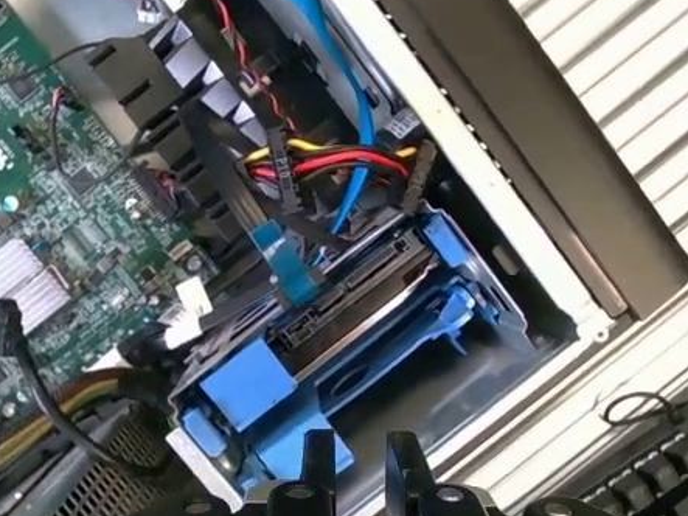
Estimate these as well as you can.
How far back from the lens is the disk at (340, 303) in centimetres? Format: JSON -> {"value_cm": 21.4}
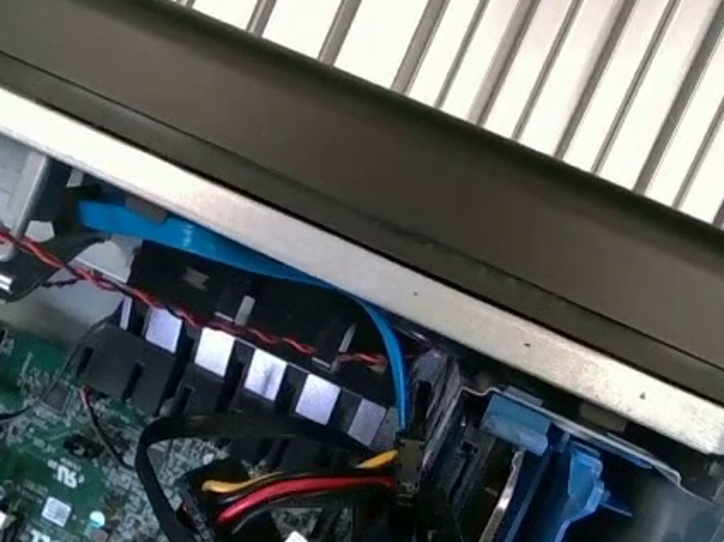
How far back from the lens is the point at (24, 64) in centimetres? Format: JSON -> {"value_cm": 17.3}
